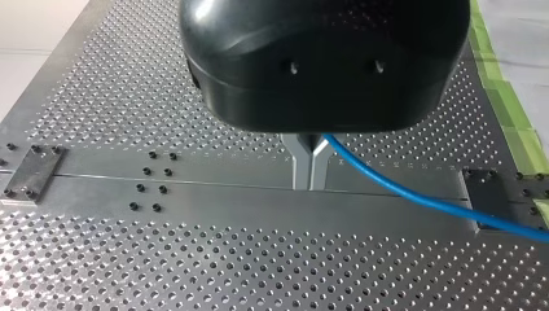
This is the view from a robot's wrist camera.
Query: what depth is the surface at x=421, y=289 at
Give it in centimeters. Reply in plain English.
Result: The surface at x=421, y=289 has a depth from the camera of 45.4 centimeters.
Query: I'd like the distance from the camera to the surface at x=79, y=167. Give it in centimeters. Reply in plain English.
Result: The surface at x=79, y=167 has a depth from the camera of 56.3 centimeters.
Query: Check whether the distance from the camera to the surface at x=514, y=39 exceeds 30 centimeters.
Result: Yes
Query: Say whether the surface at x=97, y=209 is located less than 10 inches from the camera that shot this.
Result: No
